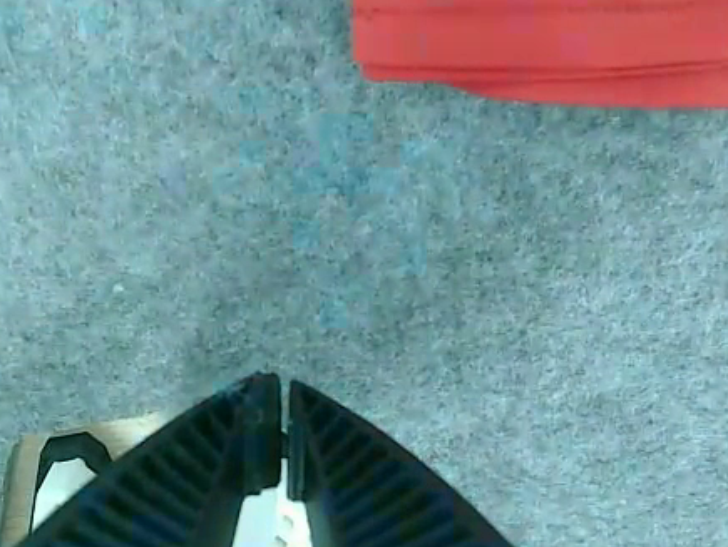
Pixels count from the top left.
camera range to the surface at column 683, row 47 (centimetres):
15.2
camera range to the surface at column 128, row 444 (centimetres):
23.7
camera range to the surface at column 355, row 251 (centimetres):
20.4
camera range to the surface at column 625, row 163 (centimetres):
19.3
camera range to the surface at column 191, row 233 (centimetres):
20.2
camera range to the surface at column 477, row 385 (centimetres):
22.3
